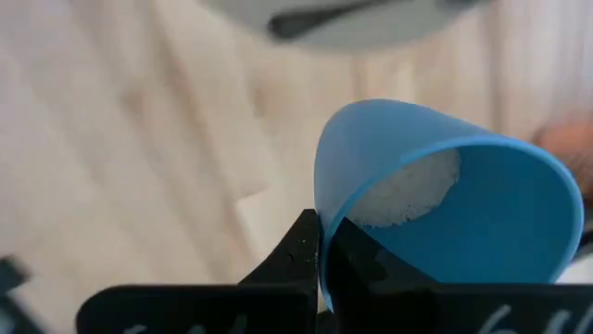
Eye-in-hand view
The small light-blue cup at 445,204 is at a depth of 142 mm.
From the camera, the surface at 276,78 is more distant than the surface at 382,293 by 184 mm.
The surface at 141,219 sits 249 mm from the camera.
In this image, the depth of the surface at 191,192 is roughly 252 mm.
